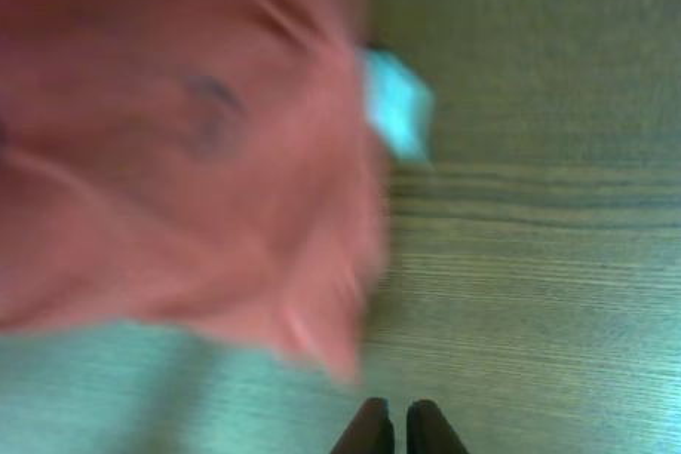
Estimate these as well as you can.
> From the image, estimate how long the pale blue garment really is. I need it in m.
approximately 0.046 m
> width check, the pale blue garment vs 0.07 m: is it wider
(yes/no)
no
